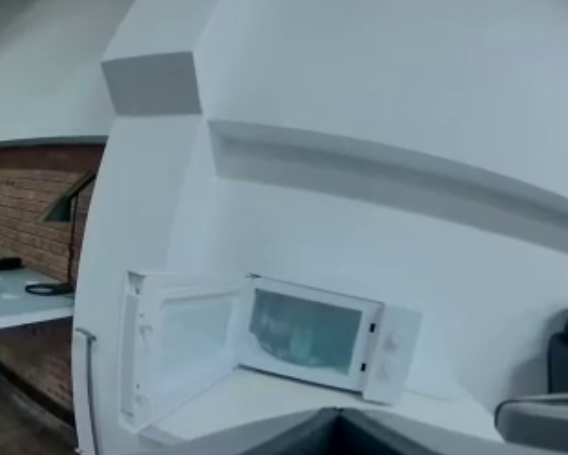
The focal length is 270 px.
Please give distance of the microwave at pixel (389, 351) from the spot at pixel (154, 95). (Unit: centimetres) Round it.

110

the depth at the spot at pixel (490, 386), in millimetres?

746

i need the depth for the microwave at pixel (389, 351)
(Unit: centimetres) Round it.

57

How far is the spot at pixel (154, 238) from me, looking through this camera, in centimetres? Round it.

90

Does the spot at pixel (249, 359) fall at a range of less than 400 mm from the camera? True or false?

False

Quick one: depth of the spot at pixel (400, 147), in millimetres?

809

